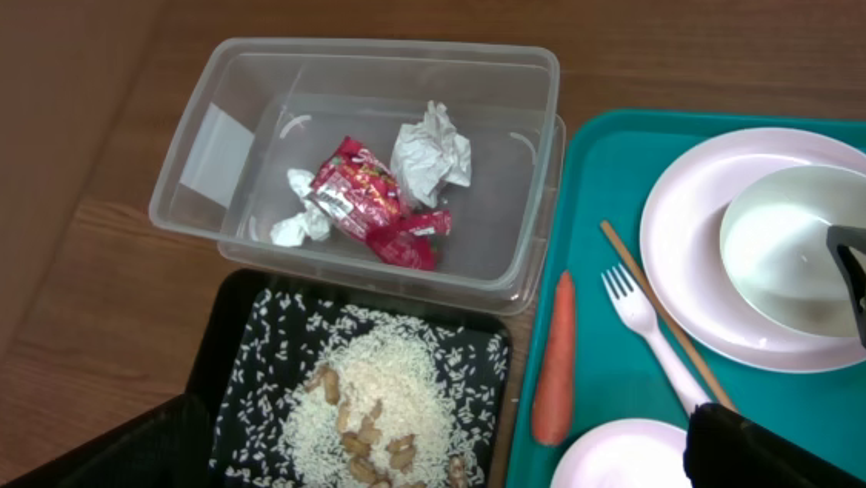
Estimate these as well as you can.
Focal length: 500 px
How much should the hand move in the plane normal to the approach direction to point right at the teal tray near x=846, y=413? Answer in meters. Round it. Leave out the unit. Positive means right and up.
(0.27, -0.18)
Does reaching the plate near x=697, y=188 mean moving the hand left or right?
right
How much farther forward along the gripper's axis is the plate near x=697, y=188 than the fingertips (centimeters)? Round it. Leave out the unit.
31
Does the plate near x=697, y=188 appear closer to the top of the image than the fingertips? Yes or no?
Yes.
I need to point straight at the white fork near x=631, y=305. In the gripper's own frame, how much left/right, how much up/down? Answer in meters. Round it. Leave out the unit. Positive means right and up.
(0.14, -0.14)
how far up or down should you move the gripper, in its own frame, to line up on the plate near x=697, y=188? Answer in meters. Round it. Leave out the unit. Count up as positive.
-0.06
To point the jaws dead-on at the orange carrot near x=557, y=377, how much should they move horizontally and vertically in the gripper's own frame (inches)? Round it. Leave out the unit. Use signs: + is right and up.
(3, -7)
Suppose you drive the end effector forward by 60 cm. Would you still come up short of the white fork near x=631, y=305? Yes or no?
No.
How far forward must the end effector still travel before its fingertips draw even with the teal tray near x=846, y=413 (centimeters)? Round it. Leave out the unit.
18
